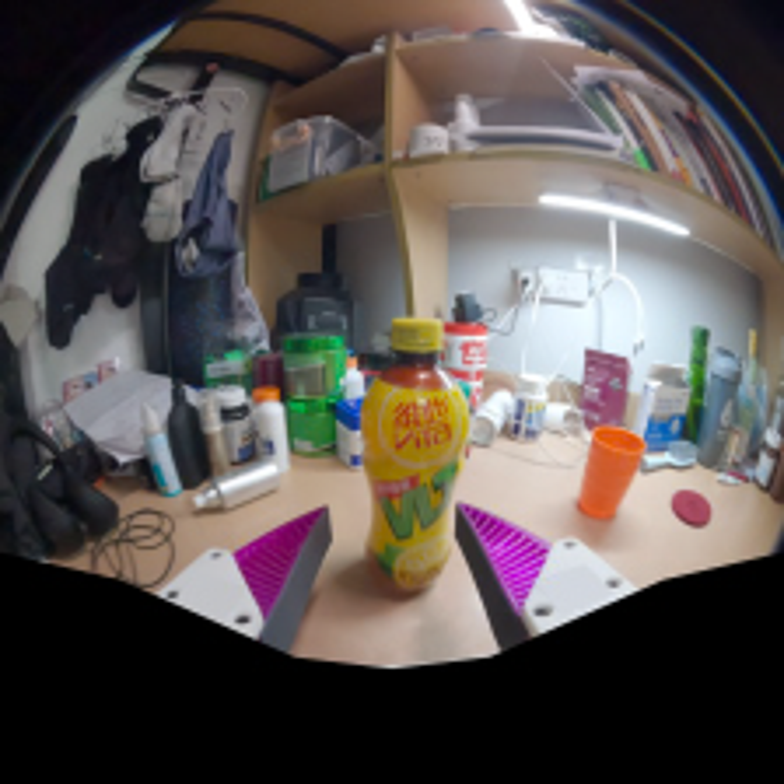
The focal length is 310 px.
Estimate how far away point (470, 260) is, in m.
0.708
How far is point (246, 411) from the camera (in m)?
0.391
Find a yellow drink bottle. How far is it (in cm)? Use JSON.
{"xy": [418, 460], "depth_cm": 16.7}
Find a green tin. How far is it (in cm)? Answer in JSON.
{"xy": [309, 390], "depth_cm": 41.4}
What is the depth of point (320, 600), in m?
0.202
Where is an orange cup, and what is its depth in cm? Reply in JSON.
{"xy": [614, 474], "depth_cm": 25.8}
